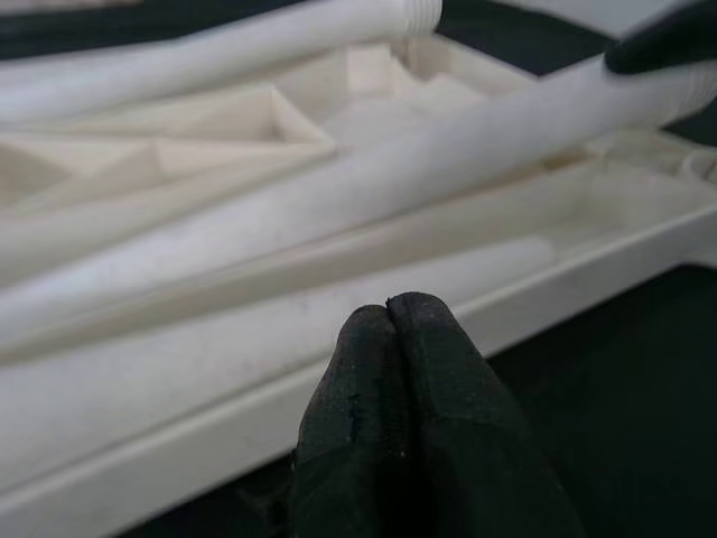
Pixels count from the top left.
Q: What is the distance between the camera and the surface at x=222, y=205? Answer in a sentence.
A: The distance from the camera to the surface at x=222, y=205 comes out to 18.4 centimetres.
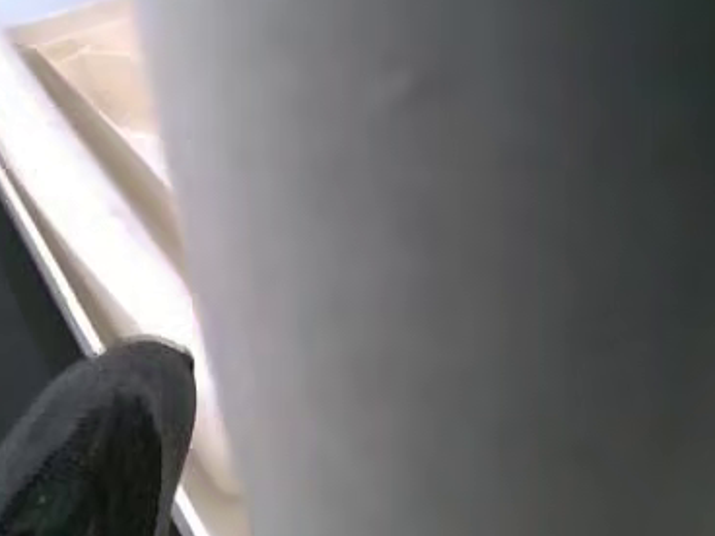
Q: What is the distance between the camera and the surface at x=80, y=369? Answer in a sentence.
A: The distance from the camera to the surface at x=80, y=369 comes out to 8.5 centimetres.
